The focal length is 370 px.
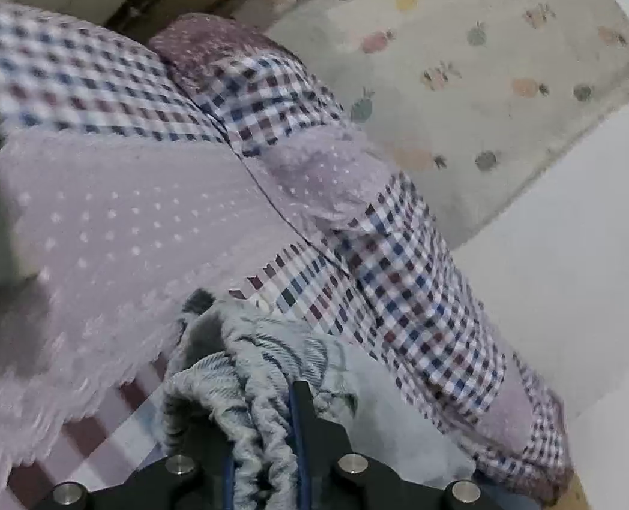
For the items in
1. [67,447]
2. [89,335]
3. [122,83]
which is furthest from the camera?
[122,83]

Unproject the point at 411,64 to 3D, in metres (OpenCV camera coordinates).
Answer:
(0.367, -0.691, 1.180)

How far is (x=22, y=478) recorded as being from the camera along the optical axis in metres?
0.108

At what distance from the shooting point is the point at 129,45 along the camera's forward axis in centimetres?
56.3

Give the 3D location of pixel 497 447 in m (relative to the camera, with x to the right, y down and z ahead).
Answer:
(0.569, 0.544, 0.896)

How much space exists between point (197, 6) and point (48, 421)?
1.274 meters

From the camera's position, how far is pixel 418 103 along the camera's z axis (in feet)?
3.962

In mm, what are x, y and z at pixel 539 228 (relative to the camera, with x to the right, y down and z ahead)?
(849, -124, 1201)

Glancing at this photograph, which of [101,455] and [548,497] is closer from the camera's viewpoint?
[101,455]

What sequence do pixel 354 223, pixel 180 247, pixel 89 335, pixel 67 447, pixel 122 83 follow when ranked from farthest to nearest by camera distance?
pixel 354 223 > pixel 122 83 > pixel 180 247 > pixel 89 335 > pixel 67 447

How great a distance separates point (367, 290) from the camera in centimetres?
83.8

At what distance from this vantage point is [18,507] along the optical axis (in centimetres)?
9.7

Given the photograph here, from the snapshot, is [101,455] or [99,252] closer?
[101,455]

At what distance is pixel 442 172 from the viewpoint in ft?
4.078

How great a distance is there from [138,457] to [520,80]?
152.1cm

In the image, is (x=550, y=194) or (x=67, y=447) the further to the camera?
(x=550, y=194)

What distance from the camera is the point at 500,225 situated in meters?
1.233

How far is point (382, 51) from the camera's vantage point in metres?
1.183

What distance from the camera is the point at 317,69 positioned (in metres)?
1.225

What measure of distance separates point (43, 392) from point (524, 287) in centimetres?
145.7

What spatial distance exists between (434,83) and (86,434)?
1377 mm

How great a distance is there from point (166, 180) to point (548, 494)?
1478mm

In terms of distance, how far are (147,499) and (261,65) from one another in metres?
0.823
